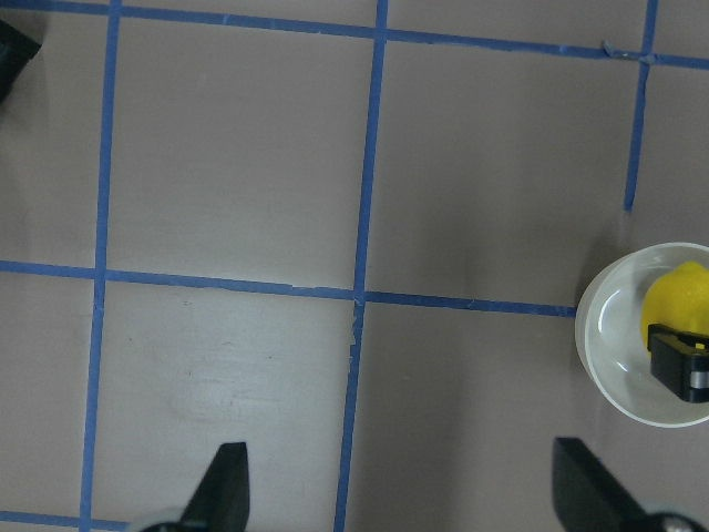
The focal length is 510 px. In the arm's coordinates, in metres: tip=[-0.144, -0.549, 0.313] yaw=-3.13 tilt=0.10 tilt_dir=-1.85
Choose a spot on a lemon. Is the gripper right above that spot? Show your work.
Lemon: at (676, 304)
Where the gripper would land: (364, 324)
Gap right in the image: about 0.234 m
Gap up in the image: about 0.023 m
Image right, in the arm's axes = (cos(yaw), sin(yaw)) = (cos(-3.13), sin(-3.13)) = (-1.000, -0.012)
Image up, in the arm's axes = (-sin(yaw), cos(yaw)) = (0.012, -1.000)
Move = gap right * image right + gap up * image up = 0.234 * (-1.000, -0.012) + 0.023 * (0.012, -1.000) = (-0.234, -0.026) m
Goal = tip + move = (-0.144, -0.549) + (-0.234, -0.026) = (-0.378, -0.575) m
Distance to move = sqrt((-0.234)^2 + (-0.026)^2) = 0.235 m
Lined up (within 0.02 m)? 0.235 >= 0.02, so no
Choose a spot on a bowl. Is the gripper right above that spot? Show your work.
Bowl: at (614, 355)
Where the gripper would land: (364, 324)
Gap right in the image: about 0.233 m
Gap up in the image: about -0.032 m
Image right, in the arm's axes = (cos(yaw), sin(yaw)) = (cos(-3.13), sin(-3.13)) = (-1.000, -0.012)
Image up, in the arm's axes = (-sin(yaw), cos(yaw)) = (0.012, -1.000)
Move = gap right * image right + gap up * image up = 0.233 * (-1.000, -0.012) + (-0.032) * (0.012, -1.000) = (-0.233, 0.029) m
Goal = tip + move = (-0.144, -0.549) + (-0.233, 0.029) = (-0.377, -0.520) m
Distance to move = sqrt((-0.233)^2 + 0.029^2) = 0.235 m
Lined up (within 0.02 m)? 0.235 >= 0.02, so no
